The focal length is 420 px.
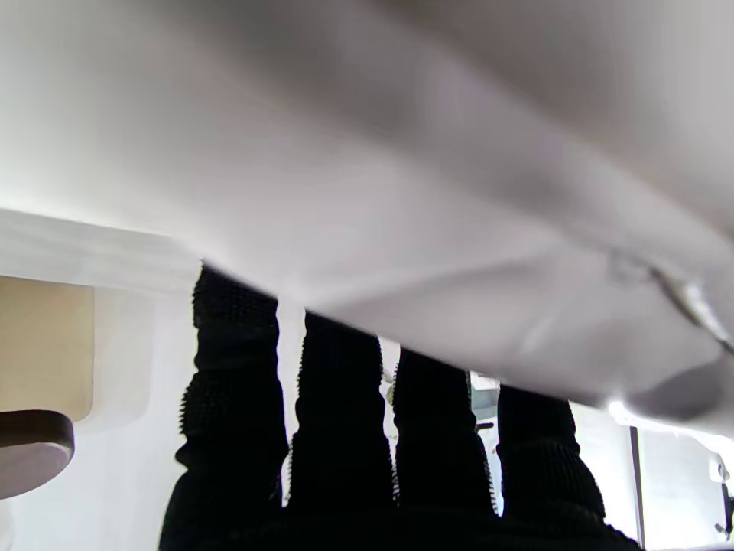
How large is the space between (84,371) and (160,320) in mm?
80

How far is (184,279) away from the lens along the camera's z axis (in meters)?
0.47

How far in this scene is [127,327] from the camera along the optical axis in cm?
41.6

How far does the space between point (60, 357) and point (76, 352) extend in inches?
0.44

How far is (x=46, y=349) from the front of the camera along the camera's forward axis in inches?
14.32

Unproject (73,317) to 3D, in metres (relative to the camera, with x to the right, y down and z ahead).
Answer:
(-0.253, 0.036, 0.382)

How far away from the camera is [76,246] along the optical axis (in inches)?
15.38

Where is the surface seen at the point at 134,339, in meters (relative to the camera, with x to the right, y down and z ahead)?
(-0.222, 0.061, 0.420)

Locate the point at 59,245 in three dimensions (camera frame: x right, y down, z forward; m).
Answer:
(-0.264, -0.026, 0.380)

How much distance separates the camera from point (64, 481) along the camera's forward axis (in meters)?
0.36

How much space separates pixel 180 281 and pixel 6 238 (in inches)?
5.80

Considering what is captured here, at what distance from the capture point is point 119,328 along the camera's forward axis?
41.1cm

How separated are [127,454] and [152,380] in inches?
2.65

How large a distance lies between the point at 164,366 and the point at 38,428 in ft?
0.86

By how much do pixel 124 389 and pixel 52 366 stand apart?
6.1 centimetres

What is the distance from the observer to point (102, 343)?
39.8 centimetres

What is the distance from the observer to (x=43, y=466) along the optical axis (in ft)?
0.64

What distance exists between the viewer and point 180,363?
0.45 m
